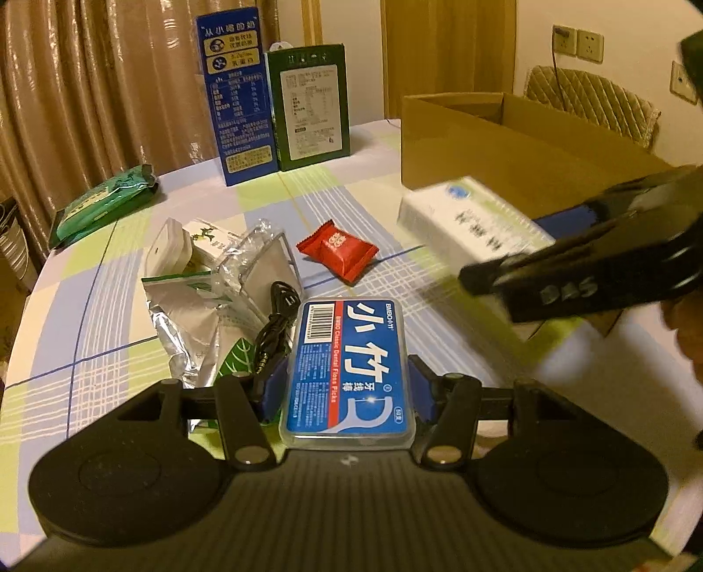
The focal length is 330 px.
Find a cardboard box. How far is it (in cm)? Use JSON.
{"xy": [483, 145], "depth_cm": 27.4}
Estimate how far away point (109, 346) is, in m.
0.242
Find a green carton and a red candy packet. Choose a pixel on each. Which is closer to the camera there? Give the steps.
Green carton: pixel (312, 106), depth ≈ 44.6 cm
Red candy packet: pixel (337, 253), depth ≈ 29.6 cm
Comparison: 29.6 < 44.6
Closer: red candy packet
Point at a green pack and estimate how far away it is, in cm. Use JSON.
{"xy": [106, 203], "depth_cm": 40.1}
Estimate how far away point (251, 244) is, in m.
0.233
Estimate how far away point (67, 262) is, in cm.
35.0
